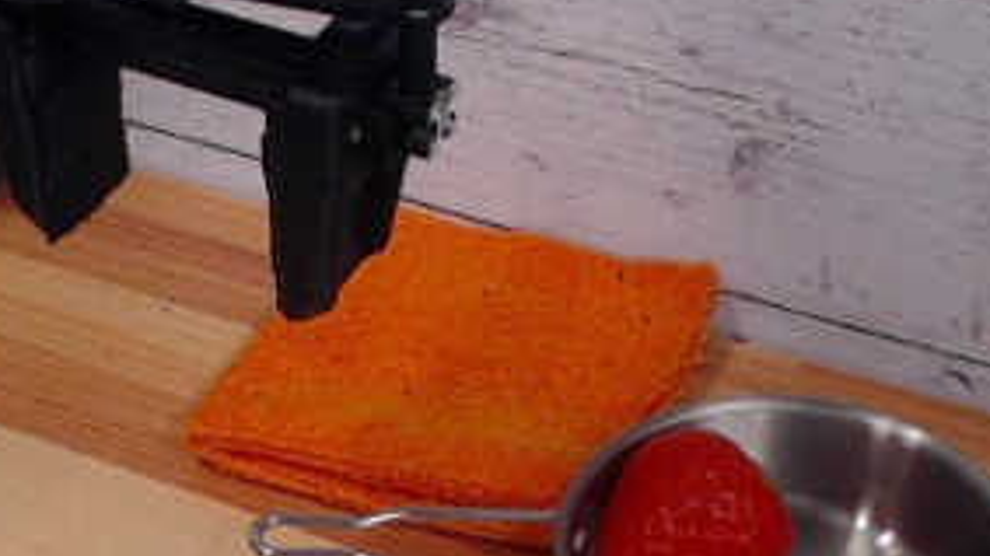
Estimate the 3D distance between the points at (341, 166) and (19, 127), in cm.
6.7
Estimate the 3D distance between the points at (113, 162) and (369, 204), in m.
0.057
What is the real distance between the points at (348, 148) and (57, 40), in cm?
6.3
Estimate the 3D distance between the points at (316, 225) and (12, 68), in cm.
6.2
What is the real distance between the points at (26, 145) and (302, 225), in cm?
5.8
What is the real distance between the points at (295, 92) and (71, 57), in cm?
6.0
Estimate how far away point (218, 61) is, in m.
0.359
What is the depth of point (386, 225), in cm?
38.6
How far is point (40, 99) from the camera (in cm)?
38.0
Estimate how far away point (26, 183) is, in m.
0.393
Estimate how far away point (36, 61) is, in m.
0.375
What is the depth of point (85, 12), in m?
0.367
